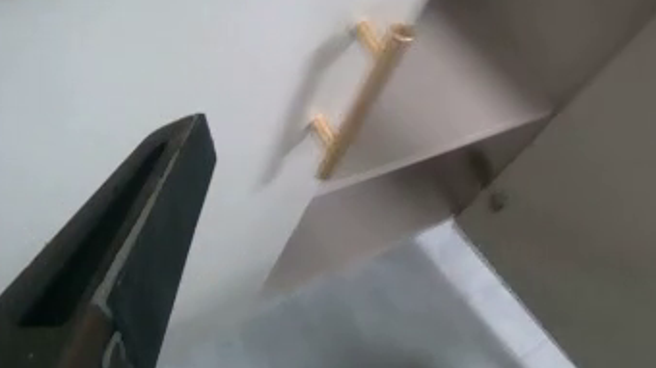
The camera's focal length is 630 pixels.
### Estimate depth: the point at (593, 170). [centimeters] Tell me briefly.
Approximately 74.2 cm.

### The point at (535, 122) or the point at (464, 313), farther from camera? Tell me briefly.
The point at (464, 313).

### Would you say the point at (485, 324) is behind the point at (624, 345), depth-wise, from the camera's view?
yes

### What distance separates the point at (506, 316) from the camera? [centimeters] Tell me briefly.
It's roughly 106.2 cm from the lens.

### distance from the point at (535, 122) to the point at (624, 345)? [centimeters] Tell me briefly.
~33.3 cm

### Work out how far the point at (62, 166) is from the camera's viewpoint. [centimeters] Tell me briefly.
Around 28.9 cm.

### For the log: distance between the point at (593, 170) and the point at (485, 324)? [centimeters] Tell me briefly.
Around 39.9 cm, point to point.

### Taking depth into account, what's the distance between the point at (62, 166) and the point at (464, 313)? [centimeters] Tell me briefly.
86.0 cm

